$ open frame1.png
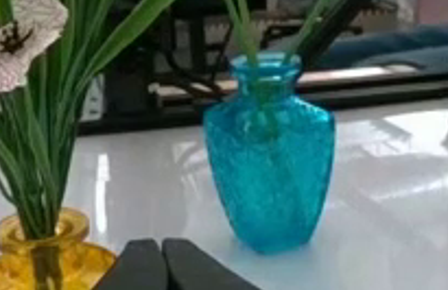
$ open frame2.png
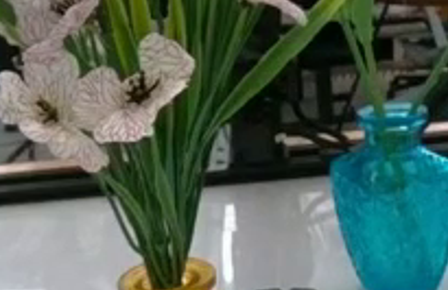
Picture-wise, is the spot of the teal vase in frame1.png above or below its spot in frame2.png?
above
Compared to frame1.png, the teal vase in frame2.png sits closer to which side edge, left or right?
right
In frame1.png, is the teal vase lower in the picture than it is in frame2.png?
no
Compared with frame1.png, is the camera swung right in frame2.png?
no
